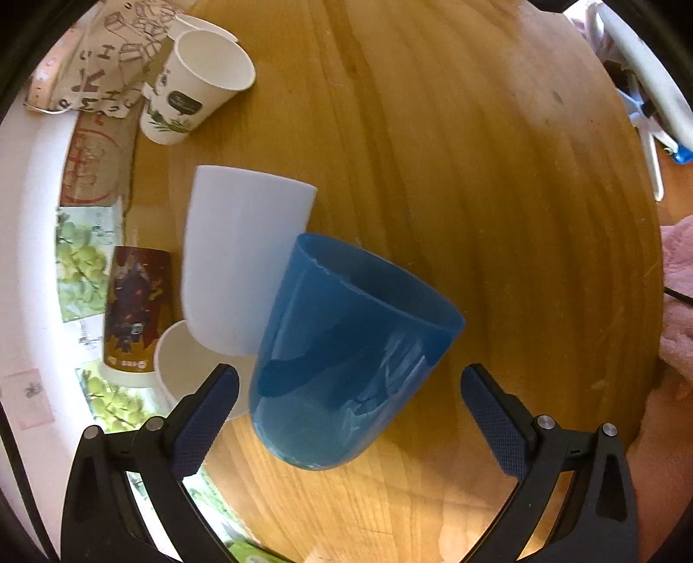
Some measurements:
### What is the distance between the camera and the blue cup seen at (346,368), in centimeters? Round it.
8 centimeters

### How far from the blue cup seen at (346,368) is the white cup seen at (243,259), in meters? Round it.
0.06 meters

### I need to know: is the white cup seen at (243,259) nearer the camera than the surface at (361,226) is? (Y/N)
Y

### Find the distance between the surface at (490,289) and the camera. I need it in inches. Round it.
4 inches

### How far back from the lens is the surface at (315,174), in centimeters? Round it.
13 centimeters

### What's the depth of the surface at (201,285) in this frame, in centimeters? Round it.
11 centimeters

